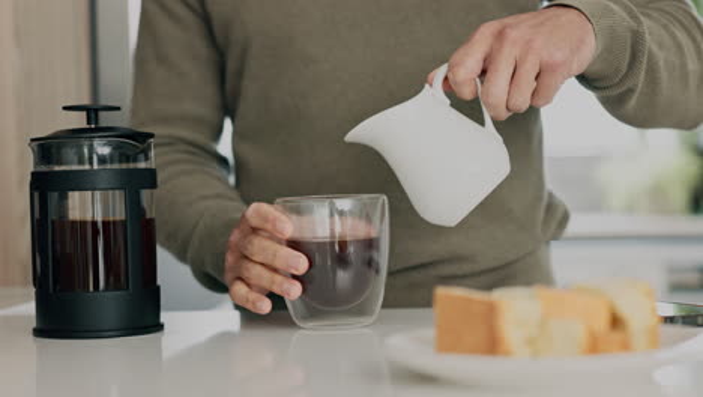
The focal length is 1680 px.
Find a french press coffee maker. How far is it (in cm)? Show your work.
Pixel: (93, 232)
Opposite edges: (90, 106), (96, 337)
Size in pixels = √((96 - 90)² + (337 - 106)²) = 231 px
Real size ≈ 20.3 cm
Depth = focal length · real size / size in pixels = 1680 · 20.3 / 231 = 147.6 cm
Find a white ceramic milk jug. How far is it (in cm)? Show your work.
Pixel: (437, 154)
Opposite edges: (382, 112), (488, 193)
Size in pixels = √((488 - 382)² + (193 - 112)²) = 133 px
Real size ≈ 11.1 cm
Depth = focal length · real size / size in pixels = 1680 · 11.1 / 133 = 140.2 cm
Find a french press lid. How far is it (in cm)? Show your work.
Pixel: (93, 145)
Opposite edges: (30, 146), (152, 143)
Size in pixels = √((152 - 30)² + (146 - 143)²) = 122 px
Real size ≈ 10.8 cm
Depth = focal length · real size / size in pixels = 1680 · 10.8 / 122 = 148.7 cm
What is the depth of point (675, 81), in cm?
168.3
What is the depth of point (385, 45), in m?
1.767
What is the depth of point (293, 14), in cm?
178.7
